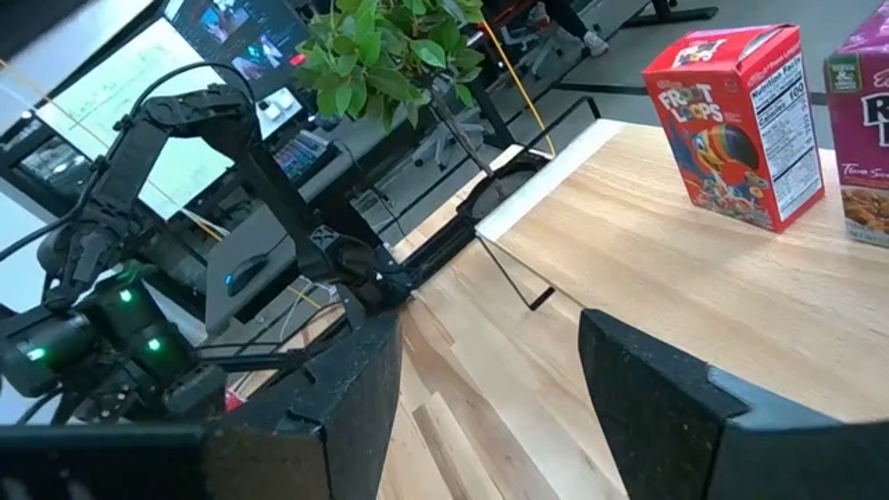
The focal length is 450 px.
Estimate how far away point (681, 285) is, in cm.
30.7
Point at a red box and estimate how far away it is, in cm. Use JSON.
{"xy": [724, 78], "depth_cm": 24.3}
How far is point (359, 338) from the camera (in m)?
0.087
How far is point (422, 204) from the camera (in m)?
3.145
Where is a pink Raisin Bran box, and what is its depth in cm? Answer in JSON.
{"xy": [856, 67], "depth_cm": 19.6}
